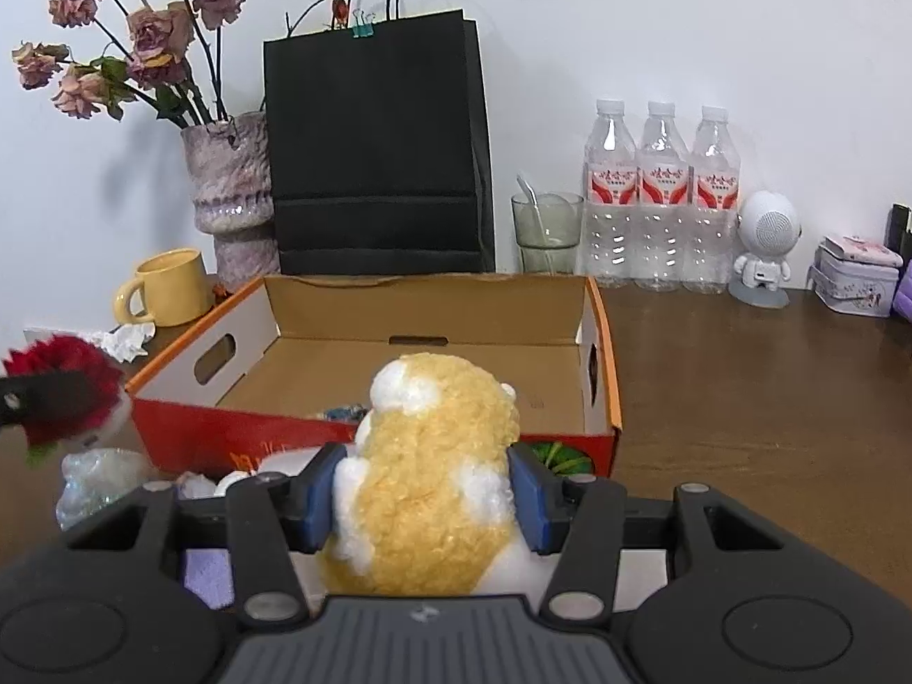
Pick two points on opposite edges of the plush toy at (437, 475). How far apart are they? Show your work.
Real size ~ 4.0 cm
Endpoints: (335, 470), (508, 479)
Size in the image = sqrt((508 - 335)**2 + (479 - 470)**2) = 173 px
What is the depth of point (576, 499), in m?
0.09
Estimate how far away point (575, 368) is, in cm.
44.7
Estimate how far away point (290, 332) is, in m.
0.55
